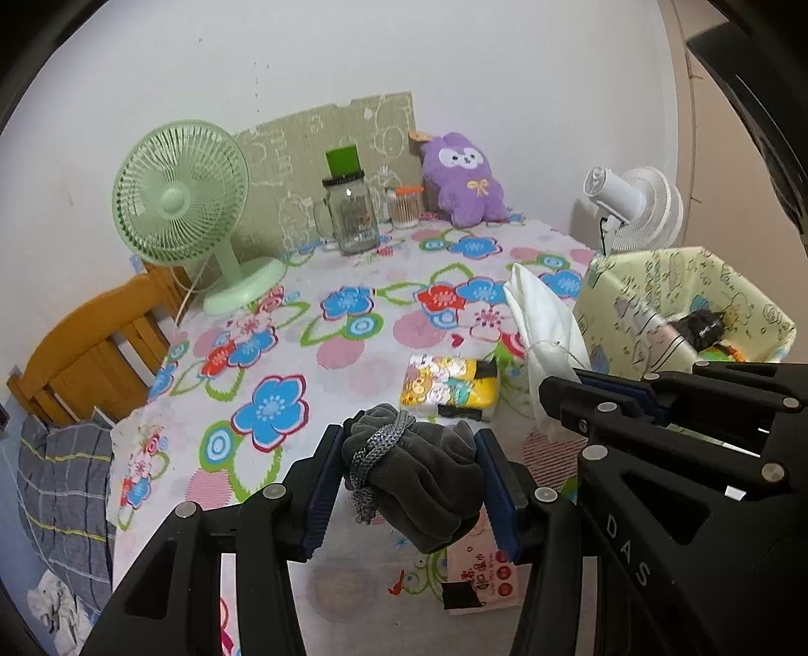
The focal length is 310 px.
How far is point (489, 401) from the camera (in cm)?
21.8
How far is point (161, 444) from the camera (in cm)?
25.7
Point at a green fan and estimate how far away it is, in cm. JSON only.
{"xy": [181, 185], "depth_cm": 27.6}
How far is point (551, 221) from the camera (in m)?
0.75
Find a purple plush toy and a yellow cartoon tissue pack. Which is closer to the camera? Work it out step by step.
Purple plush toy: at (455, 165), depth ~ 50.1 cm
Yellow cartoon tissue pack: at (442, 386), depth ~ 23.2 cm
Compare the depths: 23.2 < 50.1
Closer to the camera: yellow cartoon tissue pack
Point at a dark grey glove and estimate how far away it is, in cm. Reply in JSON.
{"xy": [427, 486], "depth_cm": 9.7}
